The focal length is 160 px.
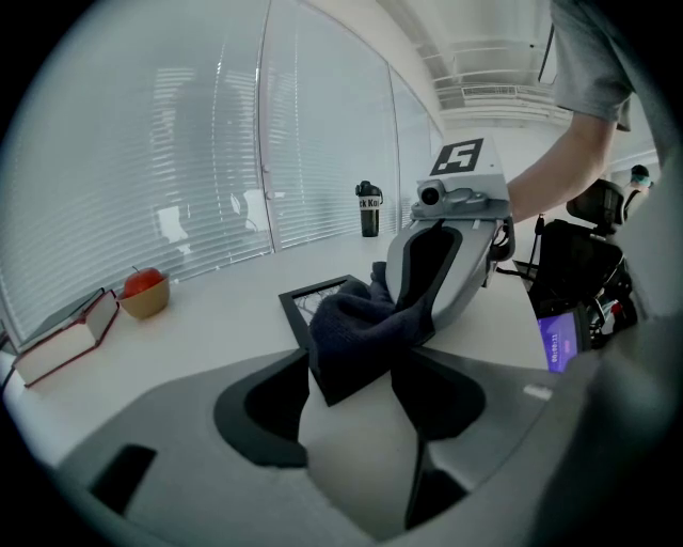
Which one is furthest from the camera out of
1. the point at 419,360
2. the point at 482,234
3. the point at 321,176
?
the point at 321,176

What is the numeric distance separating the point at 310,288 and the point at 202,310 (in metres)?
0.173

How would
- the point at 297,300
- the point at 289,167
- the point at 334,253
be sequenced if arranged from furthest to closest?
1. the point at 289,167
2. the point at 334,253
3. the point at 297,300

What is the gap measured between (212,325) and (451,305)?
25.0cm

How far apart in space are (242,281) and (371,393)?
0.304m

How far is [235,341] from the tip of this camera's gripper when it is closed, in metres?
0.128

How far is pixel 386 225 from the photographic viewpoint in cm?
96.3

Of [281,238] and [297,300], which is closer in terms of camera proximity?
[297,300]

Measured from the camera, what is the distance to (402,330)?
0.284 ft

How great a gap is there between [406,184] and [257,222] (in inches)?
41.59

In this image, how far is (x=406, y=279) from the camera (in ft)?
0.408

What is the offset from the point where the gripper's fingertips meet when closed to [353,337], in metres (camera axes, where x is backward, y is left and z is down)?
(0.026, 0.002, -0.018)

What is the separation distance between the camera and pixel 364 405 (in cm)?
9.1

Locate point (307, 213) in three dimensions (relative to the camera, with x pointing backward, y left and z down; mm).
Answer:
(-590, 137, -229)

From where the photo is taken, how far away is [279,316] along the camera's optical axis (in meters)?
0.186

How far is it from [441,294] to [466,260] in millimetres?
33

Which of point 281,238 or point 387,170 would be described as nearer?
point 281,238

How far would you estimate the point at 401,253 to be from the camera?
0.481ft

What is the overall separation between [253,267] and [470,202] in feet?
1.393

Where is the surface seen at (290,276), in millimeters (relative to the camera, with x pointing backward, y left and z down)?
(-304, 103, 7)

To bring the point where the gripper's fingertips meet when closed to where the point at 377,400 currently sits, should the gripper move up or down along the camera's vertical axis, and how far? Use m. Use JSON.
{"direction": "down", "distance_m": 0.036}

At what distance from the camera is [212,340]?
0.465ft

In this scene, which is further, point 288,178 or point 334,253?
point 288,178

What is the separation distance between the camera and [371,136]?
743mm

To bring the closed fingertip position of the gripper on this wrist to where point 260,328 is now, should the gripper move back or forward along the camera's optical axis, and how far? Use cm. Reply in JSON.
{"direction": "forward", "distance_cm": 5.4}

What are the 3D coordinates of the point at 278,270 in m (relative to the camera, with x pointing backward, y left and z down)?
(-0.336, 0.143, -0.004)

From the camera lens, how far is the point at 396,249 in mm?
157
